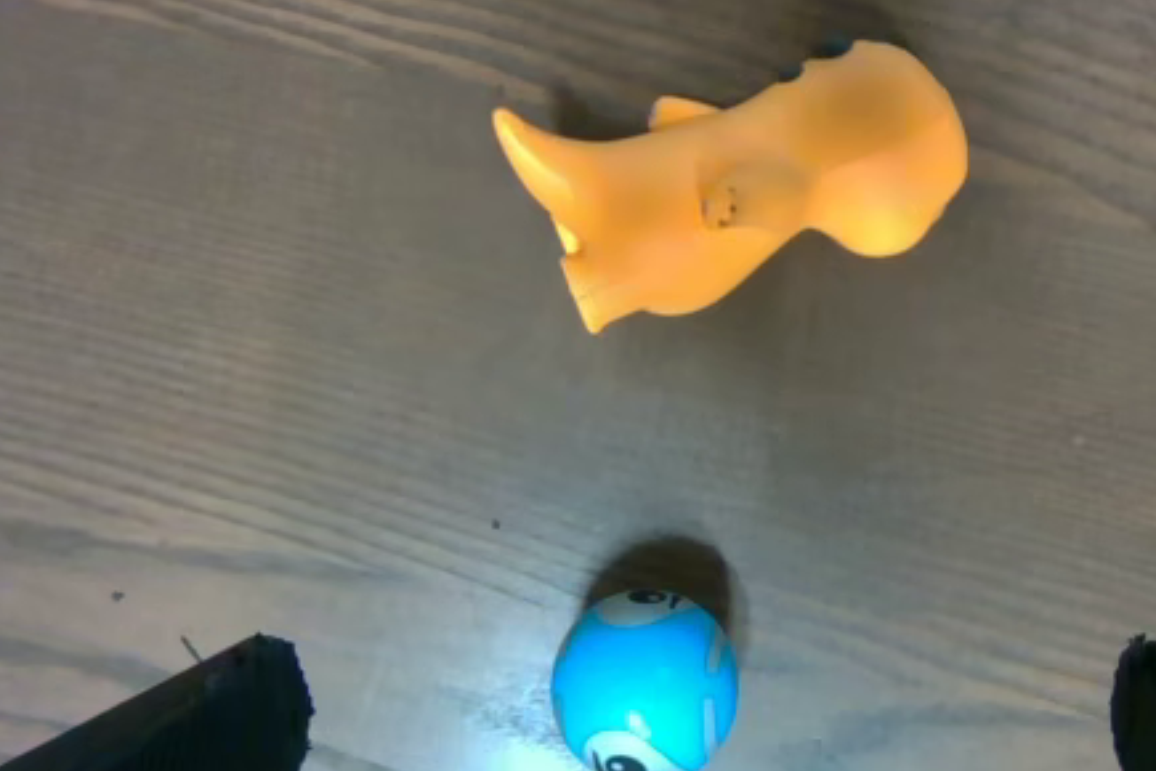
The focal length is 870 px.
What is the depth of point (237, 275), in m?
0.314
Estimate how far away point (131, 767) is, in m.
0.068
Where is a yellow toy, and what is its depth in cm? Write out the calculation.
Location: (833, 155)
Edges: (552, 219), (965, 143)
Apparent size = √((965 - 552)² + (219 - 143)²) = 420 px
True size ≈ 13.2 cm
Depth = focal length × true size / apparent size = 870 × 13.2 / 420 = 27.3 cm
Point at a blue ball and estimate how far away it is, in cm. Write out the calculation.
Location: (644, 673)
Edges: (554, 687), (737, 687)
Apparent size = 737 - 554 = 183 px
True size ≈ 5.6 cm
Depth = focal length × true size / apparent size = 870 × 5.6 / 183 = 26.6 cm
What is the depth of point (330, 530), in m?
0.309
